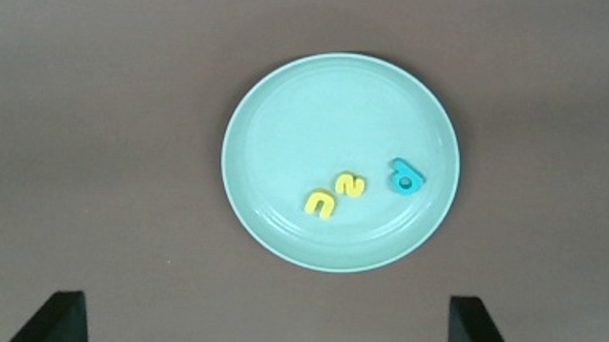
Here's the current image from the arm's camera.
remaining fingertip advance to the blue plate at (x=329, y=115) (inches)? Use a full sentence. The along-axis distance from the fingertips to the blue plate at (x=329, y=115) works out to 14.2 inches.
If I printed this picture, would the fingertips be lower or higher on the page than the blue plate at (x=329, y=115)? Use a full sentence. In the picture, the fingertips appear lower than the blue plate at (x=329, y=115).
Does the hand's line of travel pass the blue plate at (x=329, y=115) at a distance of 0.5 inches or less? no
